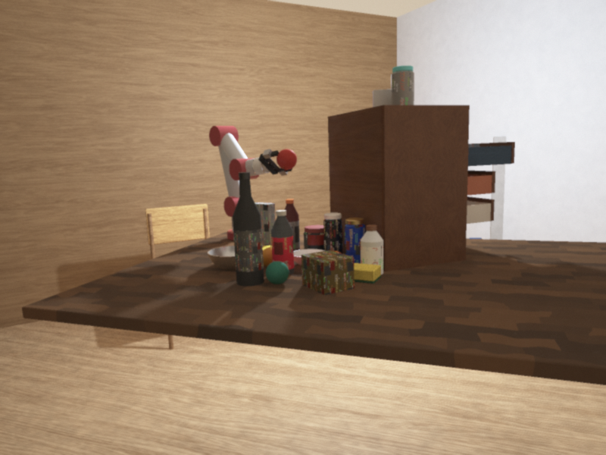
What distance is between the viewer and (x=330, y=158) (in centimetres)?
156.9

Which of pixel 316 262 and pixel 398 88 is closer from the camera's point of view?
pixel 316 262

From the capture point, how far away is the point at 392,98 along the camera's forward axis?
57.25 inches

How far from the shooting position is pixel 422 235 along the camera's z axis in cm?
132.4

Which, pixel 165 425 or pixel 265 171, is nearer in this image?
pixel 265 171

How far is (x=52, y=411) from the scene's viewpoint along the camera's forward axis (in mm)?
2167

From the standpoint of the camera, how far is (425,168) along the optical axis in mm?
1295

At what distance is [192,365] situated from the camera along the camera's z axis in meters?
2.585

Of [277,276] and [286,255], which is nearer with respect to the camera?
[277,276]

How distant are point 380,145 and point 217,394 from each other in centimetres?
161.3

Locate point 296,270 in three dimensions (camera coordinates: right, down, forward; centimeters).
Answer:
(-1.9, 12.8, 134.6)

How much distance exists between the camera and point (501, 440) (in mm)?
1837

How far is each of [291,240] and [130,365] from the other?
1.807m

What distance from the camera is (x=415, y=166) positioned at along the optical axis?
1.282 metres

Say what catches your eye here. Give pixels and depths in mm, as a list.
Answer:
- bottle (372, 247): 1244 mm
- box (328, 271): 1100 mm
- ball (277, 272): 1176 mm
- jar (333, 232): 1408 mm

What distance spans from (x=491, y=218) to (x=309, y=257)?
66.9cm

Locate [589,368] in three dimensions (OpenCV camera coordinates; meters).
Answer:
(0.453, 0.223, 0.709)

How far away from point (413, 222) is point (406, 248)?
78mm
